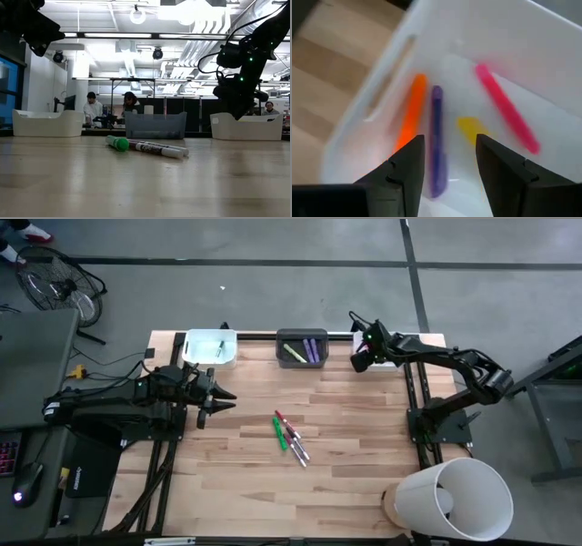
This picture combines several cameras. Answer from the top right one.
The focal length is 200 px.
Which way is the orange marker at <411, 114>, left or right of the gripper jaws? Return JSON. Answer: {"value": "left"}
How far is the pink marker at <507, 109> laterally from where the fingertips are (cm)? Return JSON. Count right as positive. Answer: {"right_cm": 5}
Project the fingertip-to-pink marker at <507, 109> vector onto the approach axis: how long is it (cm)? Return JSON. Answer: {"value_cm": 7}
